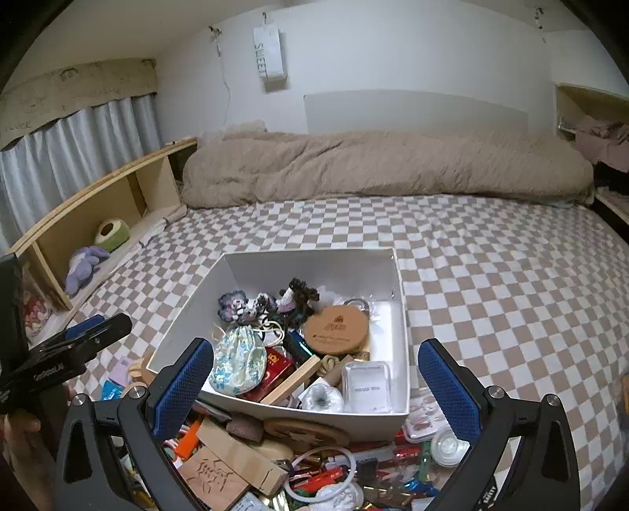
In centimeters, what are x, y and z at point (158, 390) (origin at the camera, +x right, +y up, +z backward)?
(-5.6, -4.2, -6.4)

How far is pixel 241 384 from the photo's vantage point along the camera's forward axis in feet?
0.845

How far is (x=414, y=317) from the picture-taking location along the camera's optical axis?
0.389 metres

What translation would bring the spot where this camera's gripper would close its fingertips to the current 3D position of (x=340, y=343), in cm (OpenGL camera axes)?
(3.1, -6.4, -19.0)

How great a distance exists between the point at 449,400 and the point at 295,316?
0.332 meters

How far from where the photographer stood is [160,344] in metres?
0.264

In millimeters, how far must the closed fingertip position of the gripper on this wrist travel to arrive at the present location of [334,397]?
136

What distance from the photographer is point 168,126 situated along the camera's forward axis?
1029mm

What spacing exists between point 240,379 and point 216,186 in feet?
2.738

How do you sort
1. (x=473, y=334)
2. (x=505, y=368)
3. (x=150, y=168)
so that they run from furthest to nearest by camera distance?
(x=150, y=168)
(x=473, y=334)
(x=505, y=368)

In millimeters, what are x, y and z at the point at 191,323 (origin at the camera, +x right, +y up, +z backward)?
(-194, -82, -333)

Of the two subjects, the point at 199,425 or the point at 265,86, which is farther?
the point at 265,86

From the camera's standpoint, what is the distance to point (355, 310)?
36.5 cm

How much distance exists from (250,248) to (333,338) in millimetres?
402

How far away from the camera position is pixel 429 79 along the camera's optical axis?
2.433ft

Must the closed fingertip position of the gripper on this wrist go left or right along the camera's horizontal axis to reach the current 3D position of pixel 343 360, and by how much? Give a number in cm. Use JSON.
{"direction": "right", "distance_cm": 3.2}

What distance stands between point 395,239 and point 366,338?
335mm

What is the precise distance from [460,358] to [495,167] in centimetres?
72.1

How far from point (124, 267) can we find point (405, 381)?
849 millimetres

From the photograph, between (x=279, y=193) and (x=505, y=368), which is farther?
(x=279, y=193)

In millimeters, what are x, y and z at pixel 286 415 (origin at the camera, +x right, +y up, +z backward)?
(-28, -135, -196)

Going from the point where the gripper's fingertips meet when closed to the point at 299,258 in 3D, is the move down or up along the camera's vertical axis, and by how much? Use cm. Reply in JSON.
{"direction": "up", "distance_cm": 5.6}

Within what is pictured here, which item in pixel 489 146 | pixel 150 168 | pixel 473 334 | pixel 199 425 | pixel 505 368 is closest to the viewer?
pixel 199 425

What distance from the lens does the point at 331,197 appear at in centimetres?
84.8

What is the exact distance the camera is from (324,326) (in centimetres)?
35.1

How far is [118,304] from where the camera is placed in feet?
1.597

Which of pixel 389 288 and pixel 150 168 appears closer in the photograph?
pixel 389 288
